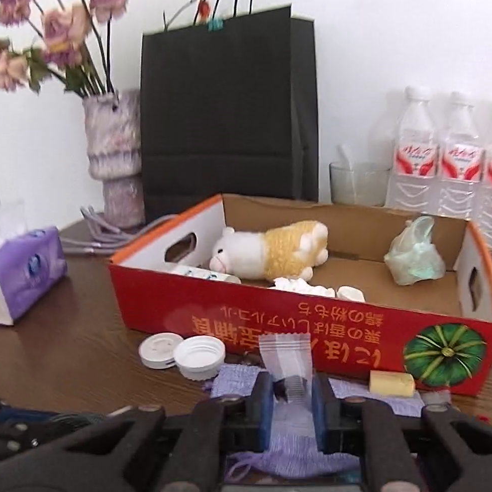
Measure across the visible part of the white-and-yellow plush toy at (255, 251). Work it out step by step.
Real span ≈ 12.7 cm
Opposite edges: (213, 251), (327, 251)
Apparent span = 327 - 213 = 114 px
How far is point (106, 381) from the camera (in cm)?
27.1
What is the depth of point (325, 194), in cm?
55.9
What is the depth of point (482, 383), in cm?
24.3
